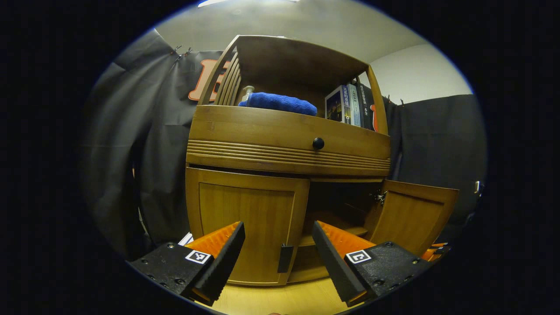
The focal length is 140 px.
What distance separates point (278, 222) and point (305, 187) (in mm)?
114

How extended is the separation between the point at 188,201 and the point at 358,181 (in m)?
0.414

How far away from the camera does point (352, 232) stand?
0.356m

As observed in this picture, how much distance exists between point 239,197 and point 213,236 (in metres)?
0.173

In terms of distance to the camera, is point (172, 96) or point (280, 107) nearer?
point (280, 107)

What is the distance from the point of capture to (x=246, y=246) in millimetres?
278

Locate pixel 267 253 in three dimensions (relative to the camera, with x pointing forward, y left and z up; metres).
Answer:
(0.290, 0.035, -0.286)

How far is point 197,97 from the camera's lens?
0.583m

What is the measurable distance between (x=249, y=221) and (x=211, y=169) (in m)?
0.152

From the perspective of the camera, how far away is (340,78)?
1.779 ft

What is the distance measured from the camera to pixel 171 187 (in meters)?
0.491

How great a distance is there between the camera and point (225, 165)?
0.843ft

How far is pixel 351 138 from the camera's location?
300 millimetres

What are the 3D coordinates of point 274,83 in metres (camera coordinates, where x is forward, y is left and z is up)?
(0.646, 0.031, 0.454)

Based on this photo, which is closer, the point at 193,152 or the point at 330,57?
the point at 193,152

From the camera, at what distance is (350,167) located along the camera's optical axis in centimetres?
30.1

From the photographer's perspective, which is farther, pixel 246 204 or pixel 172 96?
pixel 172 96
